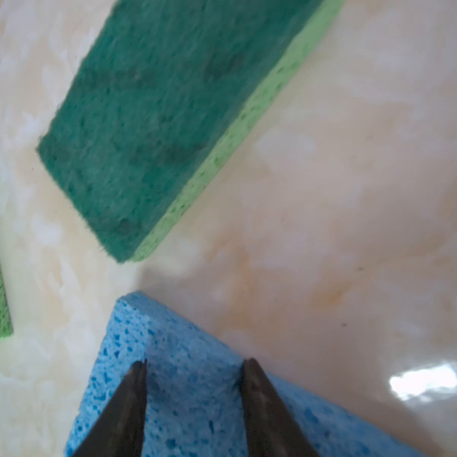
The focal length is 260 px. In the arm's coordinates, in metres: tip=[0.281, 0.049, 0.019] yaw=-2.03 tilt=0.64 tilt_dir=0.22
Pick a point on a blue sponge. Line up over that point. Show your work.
Blue sponge: pixel (195, 424)
Going straight down, the gripper lands at: (189, 376)
Gap right in the image ~ 0.004 m
Gap up in the image ~ -0.011 m
Image right, in the arm's axes = (cos(yaw), sin(yaw)) = (cos(-2.03), sin(-2.03)) = (-0.443, -0.896)
Image up, in the arm's axes = (-sin(yaw), cos(yaw)) = (0.896, -0.443)
Move = gap right * image right + gap up * image up = 0.004 * (-0.443, -0.896) + (-0.011) * (0.896, -0.443) = (-0.012, 0.001) m
New position = tip + move = (0.281, 0.049) + (-0.012, 0.001) = (0.269, 0.050) m
Distance to move = sqrt((-0.012)**2 + 0.001**2) = 0.012 m
Lined up already (within 0.02 m)? 0.012 < 0.02, so yes
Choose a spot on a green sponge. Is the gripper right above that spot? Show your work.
Green sponge: pixel (187, 67)
Going straight down, the gripper lands at: (189, 376)
Gap right in the image ~ 0.004 m
Gap up in the image ~ 0.102 m
Image right, in the arm's axes = (cos(yaw), sin(yaw)) = (cos(-2.03), sin(-2.03)) = (-0.443, -0.896)
Image up, in the arm's axes = (-sin(yaw), cos(yaw)) = (0.896, -0.443)
Move = gap right * image right + gap up * image up = 0.004 * (-0.443, -0.896) + 0.102 * (0.896, -0.443) = (0.090, -0.049) m
New position = tip + move = (0.281, 0.049) + (0.090, -0.049) = (0.371, 0.000) m
Distance to move = sqrt(0.090**2 + (-0.049)**2) = 0.102 m
Lined up (within 0.02 m)? 0.102 >= 0.02, so no
